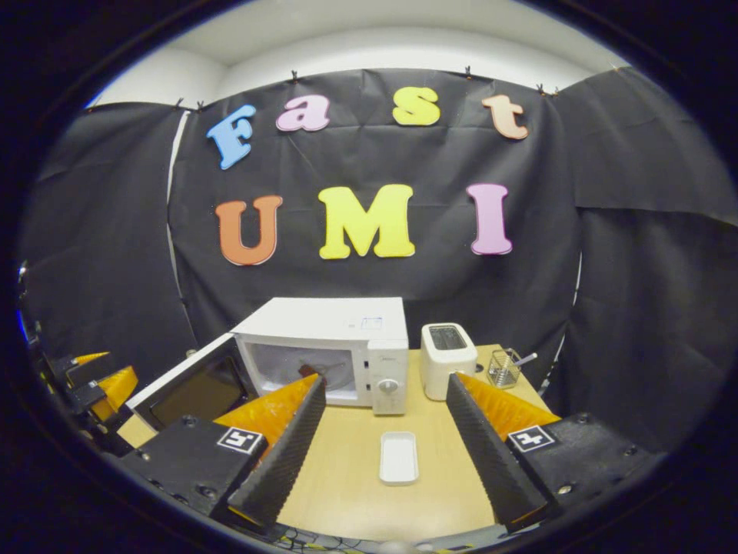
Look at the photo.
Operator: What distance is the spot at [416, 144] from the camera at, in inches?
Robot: 33.0
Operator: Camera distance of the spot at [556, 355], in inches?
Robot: 35.3
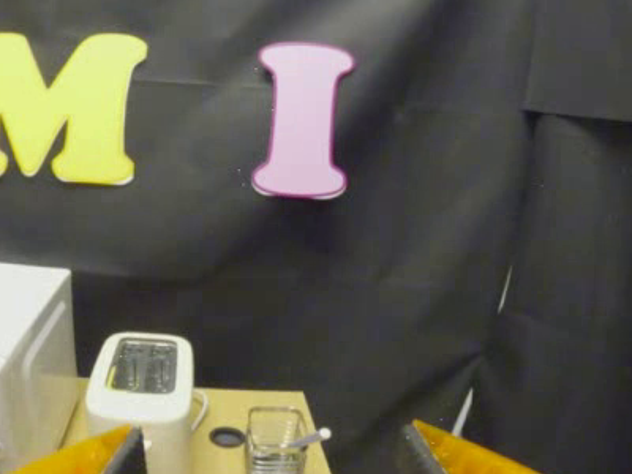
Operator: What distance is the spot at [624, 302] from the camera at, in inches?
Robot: 26.5
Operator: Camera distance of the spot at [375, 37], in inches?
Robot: 33.8
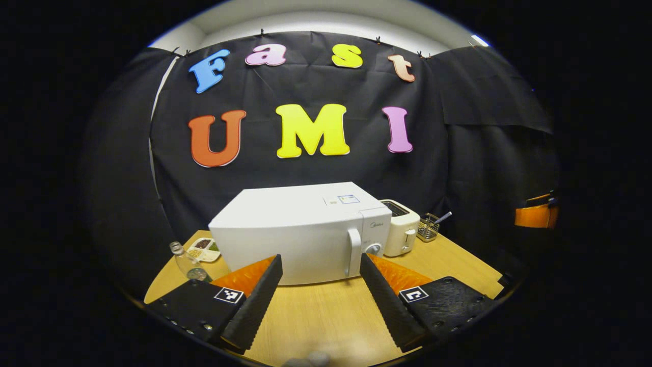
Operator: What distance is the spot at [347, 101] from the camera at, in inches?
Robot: 29.0
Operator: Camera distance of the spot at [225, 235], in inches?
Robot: 10.8
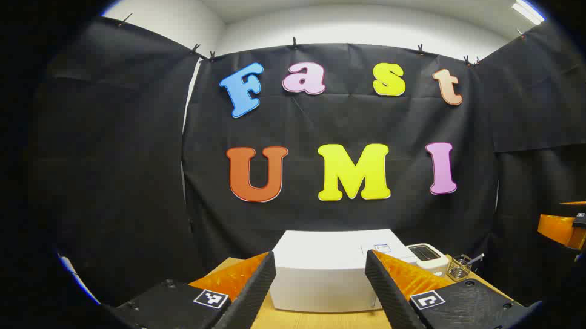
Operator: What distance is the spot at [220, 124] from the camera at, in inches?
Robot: 37.8
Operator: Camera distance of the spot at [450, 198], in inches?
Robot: 28.4
